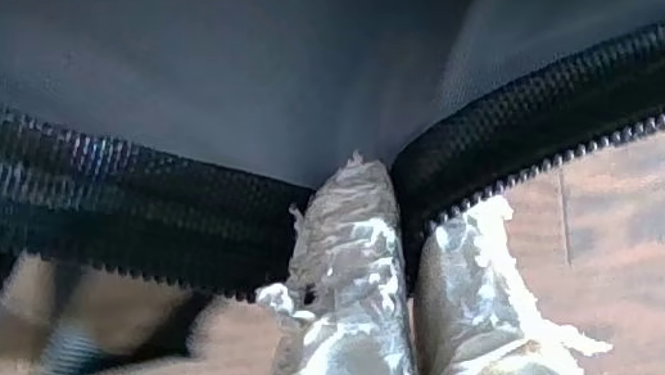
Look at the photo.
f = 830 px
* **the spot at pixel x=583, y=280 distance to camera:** 0.372 m.
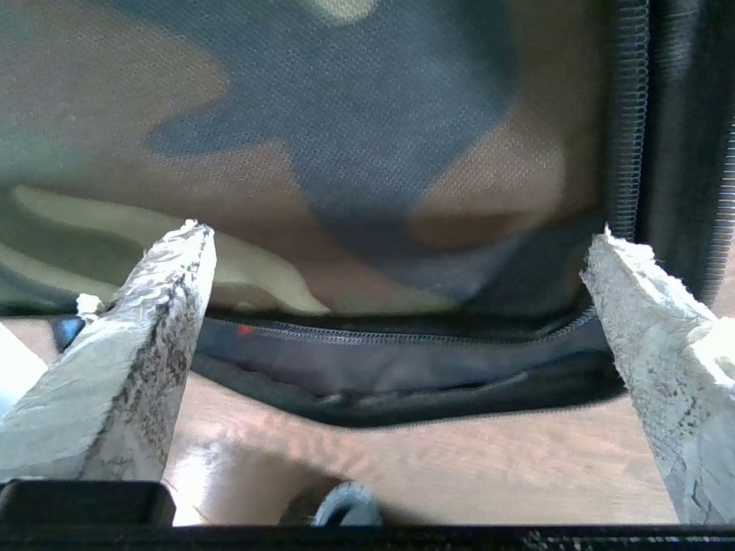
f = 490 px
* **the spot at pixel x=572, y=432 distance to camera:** 0.407 m.
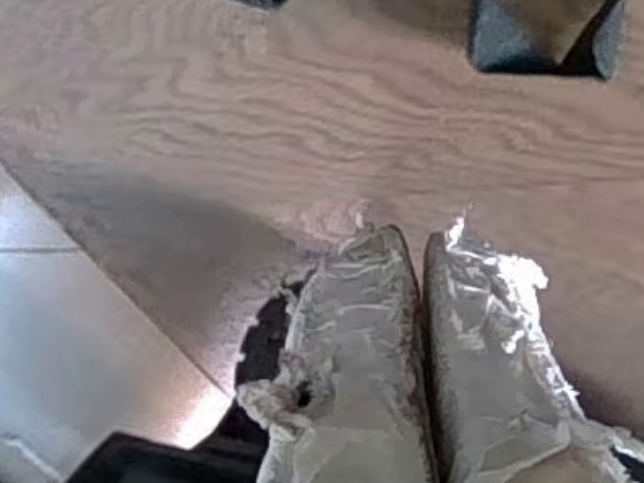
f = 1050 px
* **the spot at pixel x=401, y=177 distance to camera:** 0.598 m.
